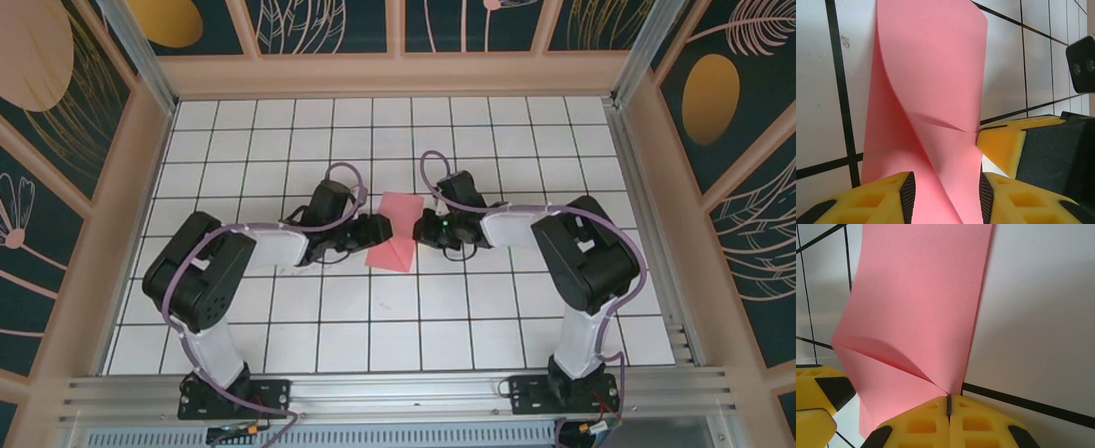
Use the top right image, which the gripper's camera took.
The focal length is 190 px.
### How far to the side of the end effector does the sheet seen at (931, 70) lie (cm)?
Left: 1.0 centimeters

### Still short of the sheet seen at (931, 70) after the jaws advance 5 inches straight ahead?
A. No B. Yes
A

